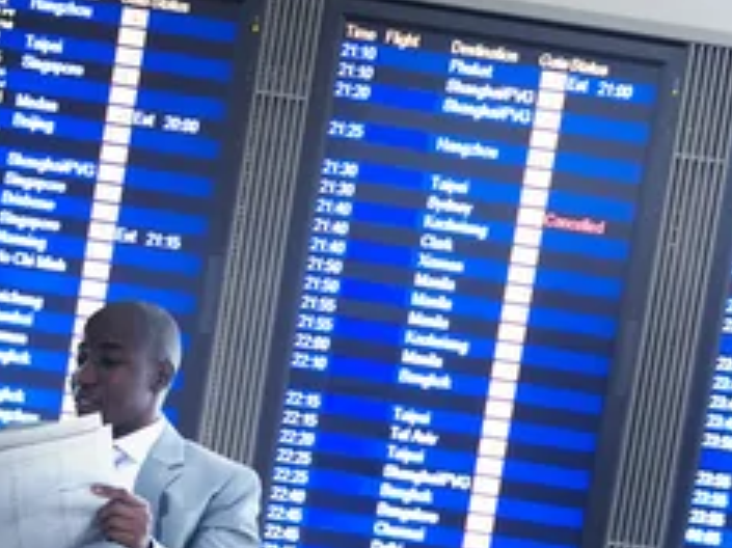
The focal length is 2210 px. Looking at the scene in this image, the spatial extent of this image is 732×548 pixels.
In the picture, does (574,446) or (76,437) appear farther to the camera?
(574,446)

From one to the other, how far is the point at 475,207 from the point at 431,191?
0.13 m

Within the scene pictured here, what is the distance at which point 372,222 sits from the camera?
20.4 ft

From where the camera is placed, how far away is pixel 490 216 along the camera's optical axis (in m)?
6.25

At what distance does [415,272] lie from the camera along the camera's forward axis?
6220mm

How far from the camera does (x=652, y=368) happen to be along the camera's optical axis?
20.2 feet

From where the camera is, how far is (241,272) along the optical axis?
6.18 meters

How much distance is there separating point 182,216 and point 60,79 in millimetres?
519

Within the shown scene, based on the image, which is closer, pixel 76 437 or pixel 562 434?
pixel 76 437

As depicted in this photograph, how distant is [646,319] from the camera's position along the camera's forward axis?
20.2ft

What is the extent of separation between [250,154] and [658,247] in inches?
46.1

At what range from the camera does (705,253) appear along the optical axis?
6.18 m

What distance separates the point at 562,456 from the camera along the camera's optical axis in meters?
6.17

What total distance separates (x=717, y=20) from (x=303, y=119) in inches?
46.6

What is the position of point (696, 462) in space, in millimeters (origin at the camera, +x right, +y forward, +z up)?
(927, 6167, -528)

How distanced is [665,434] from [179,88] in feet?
5.49

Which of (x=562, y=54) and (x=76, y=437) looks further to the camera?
(x=562, y=54)

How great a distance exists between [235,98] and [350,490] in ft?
3.77

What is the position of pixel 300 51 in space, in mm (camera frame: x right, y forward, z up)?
(-183, 6243, 623)

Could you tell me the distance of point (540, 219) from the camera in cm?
624

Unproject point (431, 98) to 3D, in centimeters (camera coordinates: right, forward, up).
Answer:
(18, 626, 49)
